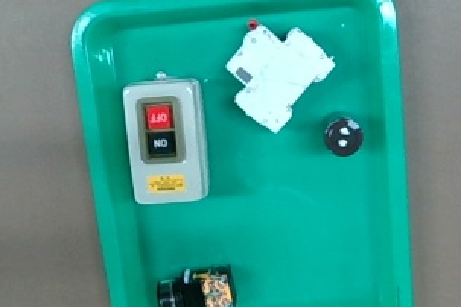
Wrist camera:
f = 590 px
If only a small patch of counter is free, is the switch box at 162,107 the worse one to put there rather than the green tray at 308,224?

no

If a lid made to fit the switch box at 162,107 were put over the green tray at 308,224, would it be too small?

yes

